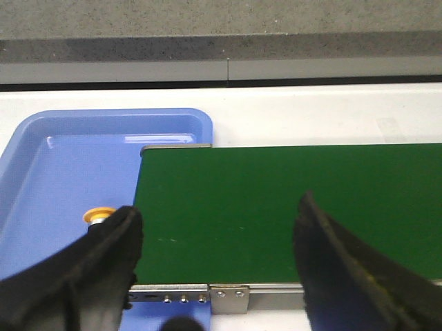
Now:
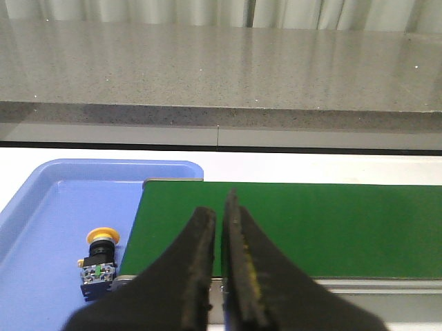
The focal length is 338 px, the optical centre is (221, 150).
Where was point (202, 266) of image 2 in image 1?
on the gripper
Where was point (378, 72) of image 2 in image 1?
out of view
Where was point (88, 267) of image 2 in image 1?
hidden
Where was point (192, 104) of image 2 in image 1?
[194, 32]
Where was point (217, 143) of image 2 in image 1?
[228, 77]
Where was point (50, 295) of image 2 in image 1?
hidden
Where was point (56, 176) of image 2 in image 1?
[43, 132]
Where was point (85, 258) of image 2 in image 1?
hidden
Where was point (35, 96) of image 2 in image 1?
[1, 30]
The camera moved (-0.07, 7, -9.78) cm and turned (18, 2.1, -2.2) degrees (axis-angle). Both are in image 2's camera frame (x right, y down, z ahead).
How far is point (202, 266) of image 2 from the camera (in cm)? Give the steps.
Match in image 1: it moves with the camera, so can't triangulate
Depth by eye ≈ 7.8 cm
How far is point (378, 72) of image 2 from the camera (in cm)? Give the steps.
Match in image 1: out of view, so can't triangulate
Depth by eye ≈ 77.9 cm
